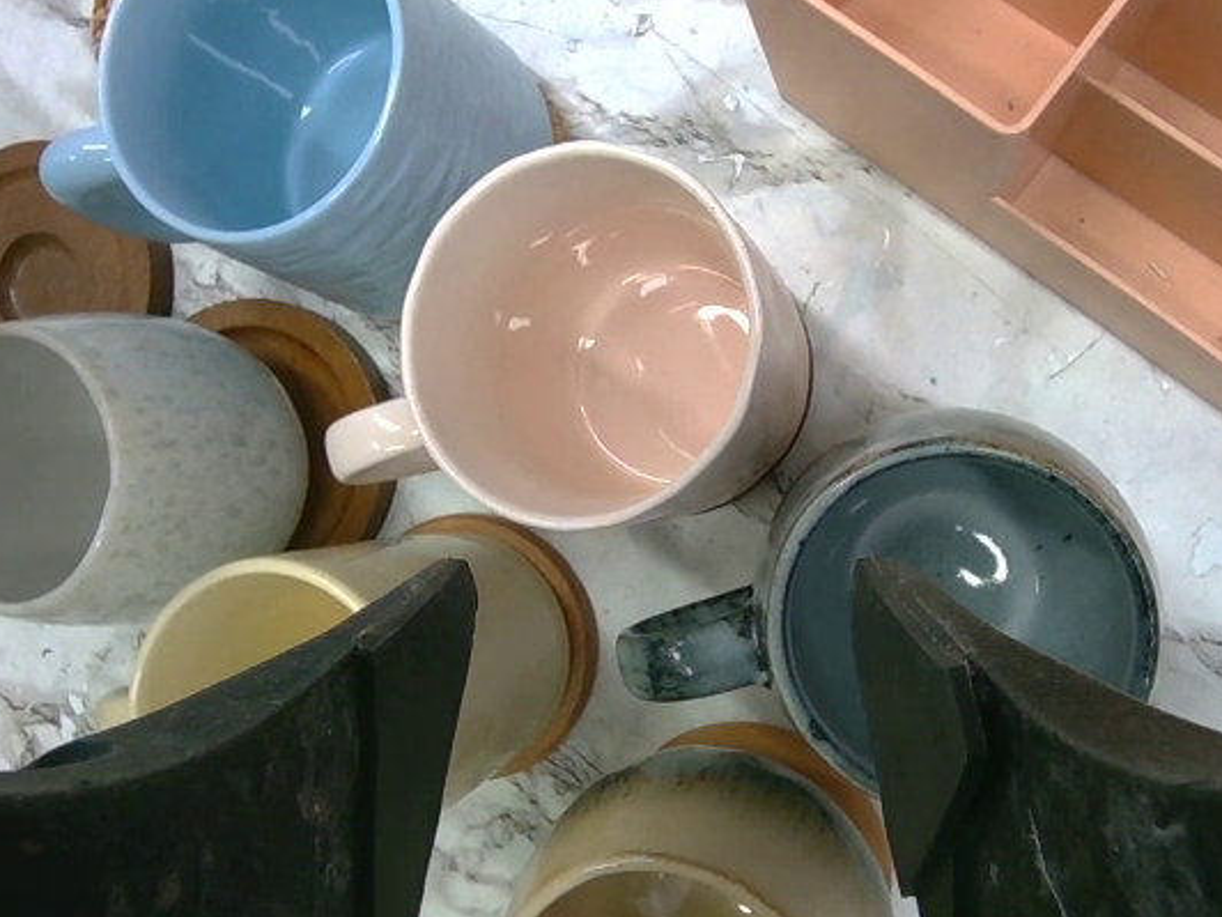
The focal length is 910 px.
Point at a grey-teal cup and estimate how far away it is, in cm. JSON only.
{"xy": [965, 495], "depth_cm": 26.2}
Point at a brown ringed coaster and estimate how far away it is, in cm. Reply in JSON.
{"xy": [322, 368], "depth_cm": 31.5}
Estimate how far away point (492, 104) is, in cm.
25.5
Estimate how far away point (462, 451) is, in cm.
21.7
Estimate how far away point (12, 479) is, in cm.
26.4
